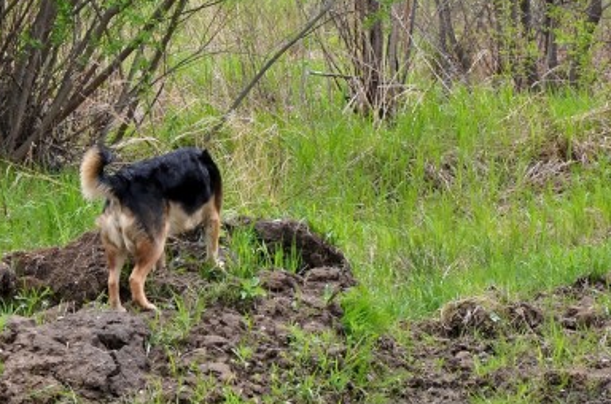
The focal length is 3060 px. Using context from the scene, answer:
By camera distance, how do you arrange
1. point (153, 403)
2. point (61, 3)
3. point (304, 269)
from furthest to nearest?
point (61, 3)
point (304, 269)
point (153, 403)

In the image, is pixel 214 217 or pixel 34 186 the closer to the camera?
pixel 214 217

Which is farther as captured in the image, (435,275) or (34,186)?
(34,186)

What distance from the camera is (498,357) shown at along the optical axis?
1608 cm

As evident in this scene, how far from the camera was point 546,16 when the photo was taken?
88.8 ft

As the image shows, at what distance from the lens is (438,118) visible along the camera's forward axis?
76.2 ft

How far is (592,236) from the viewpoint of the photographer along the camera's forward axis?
66.1 ft

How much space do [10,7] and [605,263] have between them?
643 centimetres

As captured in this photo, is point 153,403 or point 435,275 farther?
point 435,275

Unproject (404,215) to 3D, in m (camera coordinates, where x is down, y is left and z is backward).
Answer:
(0.09, -0.68, -21.02)

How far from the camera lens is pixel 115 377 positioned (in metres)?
14.7

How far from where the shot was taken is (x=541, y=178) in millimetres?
21996

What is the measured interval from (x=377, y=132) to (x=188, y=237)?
220 inches

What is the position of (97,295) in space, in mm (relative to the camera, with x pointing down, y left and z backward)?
(500, 1114, -16394)

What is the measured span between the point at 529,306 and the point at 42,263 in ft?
8.84

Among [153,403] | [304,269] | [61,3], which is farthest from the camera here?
[61,3]

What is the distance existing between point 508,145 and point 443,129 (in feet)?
1.94

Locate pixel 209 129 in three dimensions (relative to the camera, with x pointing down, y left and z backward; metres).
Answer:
(-0.55, 0.73, -23.07)

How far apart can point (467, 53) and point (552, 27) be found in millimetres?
2104

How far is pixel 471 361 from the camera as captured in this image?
52.3ft

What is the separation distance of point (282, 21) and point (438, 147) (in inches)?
215

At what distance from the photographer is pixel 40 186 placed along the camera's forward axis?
2212 cm

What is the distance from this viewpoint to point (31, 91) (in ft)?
75.7
